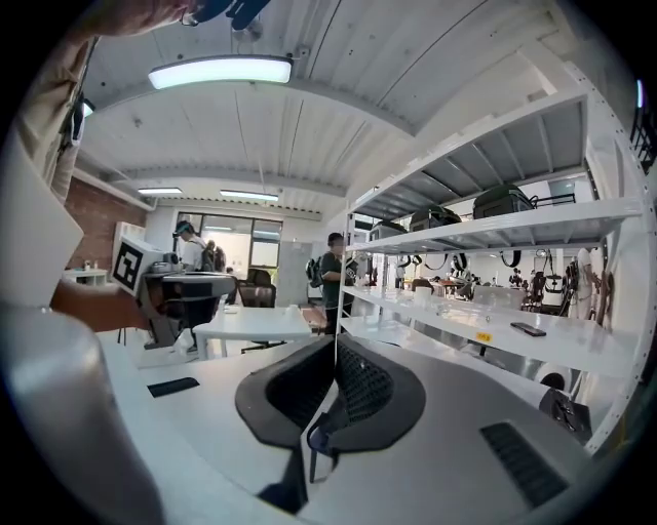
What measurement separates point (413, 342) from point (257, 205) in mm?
5083

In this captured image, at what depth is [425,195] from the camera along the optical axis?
43.78 inches

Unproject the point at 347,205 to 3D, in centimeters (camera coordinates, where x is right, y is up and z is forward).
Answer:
(15.1, 66.3, 171.0)

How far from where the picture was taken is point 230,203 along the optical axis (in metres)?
4.089

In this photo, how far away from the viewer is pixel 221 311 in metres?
1.175

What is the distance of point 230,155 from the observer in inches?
78.03

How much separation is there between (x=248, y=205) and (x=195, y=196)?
1702 mm

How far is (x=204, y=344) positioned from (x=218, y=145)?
8.779 ft

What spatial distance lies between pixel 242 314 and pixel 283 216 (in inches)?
162.06

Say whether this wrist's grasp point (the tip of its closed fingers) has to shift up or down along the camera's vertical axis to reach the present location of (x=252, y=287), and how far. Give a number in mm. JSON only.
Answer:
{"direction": "down", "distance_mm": 198}

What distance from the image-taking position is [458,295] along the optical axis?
2739mm

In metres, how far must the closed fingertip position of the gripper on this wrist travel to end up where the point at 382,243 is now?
1.013

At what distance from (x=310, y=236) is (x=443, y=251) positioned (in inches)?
169.35

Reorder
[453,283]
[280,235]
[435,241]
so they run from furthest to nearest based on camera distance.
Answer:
[280,235] → [453,283] → [435,241]

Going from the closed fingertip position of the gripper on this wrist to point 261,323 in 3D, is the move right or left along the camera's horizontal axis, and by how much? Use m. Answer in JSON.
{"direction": "left", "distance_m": 0.550}

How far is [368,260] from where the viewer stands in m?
5.462

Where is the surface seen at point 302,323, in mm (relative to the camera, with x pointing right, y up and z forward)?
(-252, -475, 1164)

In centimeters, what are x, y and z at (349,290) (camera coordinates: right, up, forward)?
(14.6, -26.3, 146.8)

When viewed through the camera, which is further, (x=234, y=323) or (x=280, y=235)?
(x=280, y=235)

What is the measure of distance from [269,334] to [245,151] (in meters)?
2.640

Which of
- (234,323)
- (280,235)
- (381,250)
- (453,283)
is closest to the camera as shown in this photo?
(234,323)

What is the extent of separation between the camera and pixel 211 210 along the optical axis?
4061 mm

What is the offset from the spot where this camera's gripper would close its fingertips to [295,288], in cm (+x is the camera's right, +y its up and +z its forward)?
(-114.3, -69.2, 433.4)

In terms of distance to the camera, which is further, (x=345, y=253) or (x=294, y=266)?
(x=294, y=266)

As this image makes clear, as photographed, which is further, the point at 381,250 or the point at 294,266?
the point at 294,266

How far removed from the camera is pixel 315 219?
4955 millimetres

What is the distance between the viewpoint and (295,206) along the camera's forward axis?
176.31 inches
